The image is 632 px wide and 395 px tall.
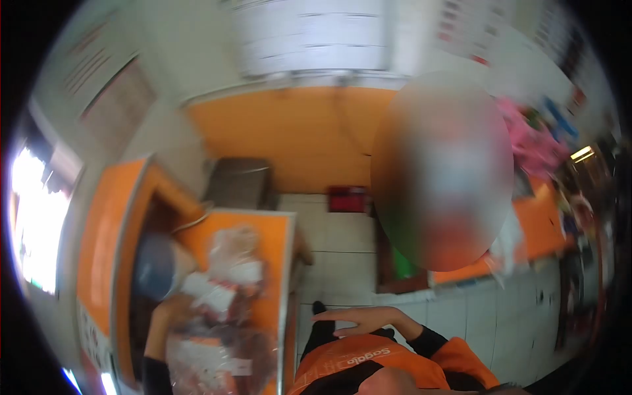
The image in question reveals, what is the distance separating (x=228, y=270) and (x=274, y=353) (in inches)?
11.55

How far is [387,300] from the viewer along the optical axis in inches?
50.13

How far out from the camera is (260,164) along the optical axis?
120.8cm

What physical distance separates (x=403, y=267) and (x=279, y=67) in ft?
4.17

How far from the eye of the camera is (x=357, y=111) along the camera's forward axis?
847 millimetres

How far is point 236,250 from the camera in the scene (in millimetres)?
500

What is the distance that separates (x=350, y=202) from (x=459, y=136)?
1.14 metres

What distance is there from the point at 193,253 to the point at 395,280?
117.4 centimetres

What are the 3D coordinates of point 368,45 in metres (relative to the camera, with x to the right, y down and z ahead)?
(0.183, -0.581, 0.585)

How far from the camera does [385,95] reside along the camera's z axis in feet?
2.40

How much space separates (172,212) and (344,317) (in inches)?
25.65

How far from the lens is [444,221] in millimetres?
552

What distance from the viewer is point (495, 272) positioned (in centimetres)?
50.1

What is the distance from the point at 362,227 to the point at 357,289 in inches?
18.44

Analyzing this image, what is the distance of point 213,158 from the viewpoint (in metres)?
1.13

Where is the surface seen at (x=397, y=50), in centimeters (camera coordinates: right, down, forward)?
(29.1, -56.3, 56.8)

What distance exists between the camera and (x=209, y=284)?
43.7 cm

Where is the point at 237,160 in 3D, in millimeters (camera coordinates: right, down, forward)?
(-516, -235, 1165)
